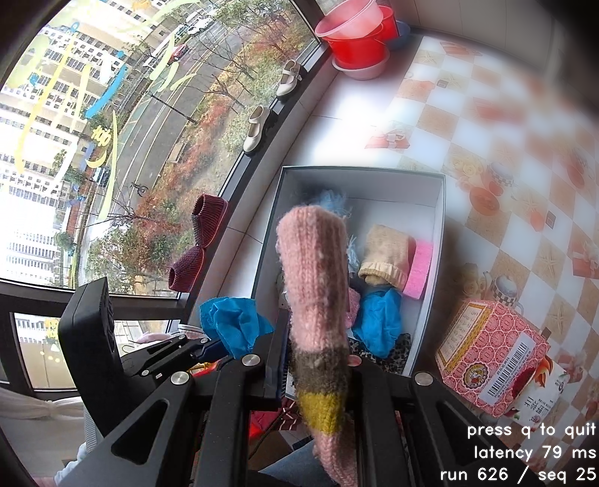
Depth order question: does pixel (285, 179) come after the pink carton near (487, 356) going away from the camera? yes
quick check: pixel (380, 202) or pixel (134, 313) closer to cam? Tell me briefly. Between pixel (380, 202) and pixel (134, 313), the one more in the foreground is pixel (380, 202).
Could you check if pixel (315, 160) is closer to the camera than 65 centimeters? no
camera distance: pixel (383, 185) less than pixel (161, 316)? yes
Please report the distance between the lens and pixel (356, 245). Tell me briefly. Pixel (356, 245) appears at a camera distance of 32.6 centimeters.
